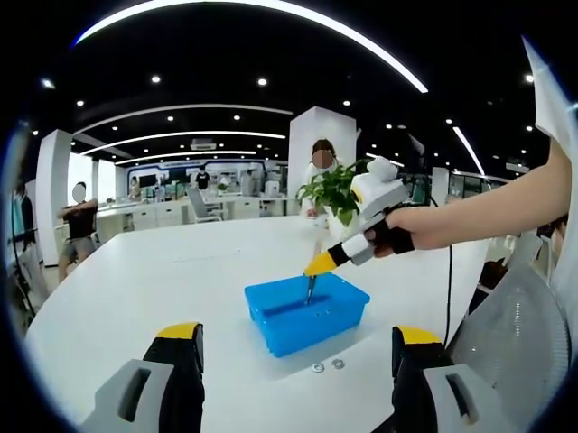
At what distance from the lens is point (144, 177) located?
10.903 feet

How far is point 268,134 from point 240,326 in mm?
4867

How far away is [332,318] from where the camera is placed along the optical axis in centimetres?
24.2

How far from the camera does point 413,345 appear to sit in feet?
0.237

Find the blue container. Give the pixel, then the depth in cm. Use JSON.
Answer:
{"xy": [306, 328], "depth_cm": 22.1}

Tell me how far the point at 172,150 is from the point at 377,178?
5591mm

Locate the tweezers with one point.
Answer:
(310,287)

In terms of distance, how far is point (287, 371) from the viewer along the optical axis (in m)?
0.196

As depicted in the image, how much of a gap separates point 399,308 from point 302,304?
19.3 cm

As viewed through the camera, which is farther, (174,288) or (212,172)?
(212,172)

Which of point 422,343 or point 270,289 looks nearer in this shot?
point 422,343

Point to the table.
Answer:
(135,290)

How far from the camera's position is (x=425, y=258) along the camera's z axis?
57.9 centimetres

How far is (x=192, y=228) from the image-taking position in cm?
89.6

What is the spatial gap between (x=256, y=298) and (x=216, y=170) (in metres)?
5.002

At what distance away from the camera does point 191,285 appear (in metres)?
0.376

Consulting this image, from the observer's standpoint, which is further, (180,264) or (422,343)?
(180,264)

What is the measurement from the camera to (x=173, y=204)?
6.787ft

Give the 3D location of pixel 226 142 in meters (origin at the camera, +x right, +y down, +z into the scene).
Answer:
(-1.931, -2.443, 4.336)

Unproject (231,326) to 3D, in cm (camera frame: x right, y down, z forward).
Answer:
(-11.0, 14.8, 27.2)
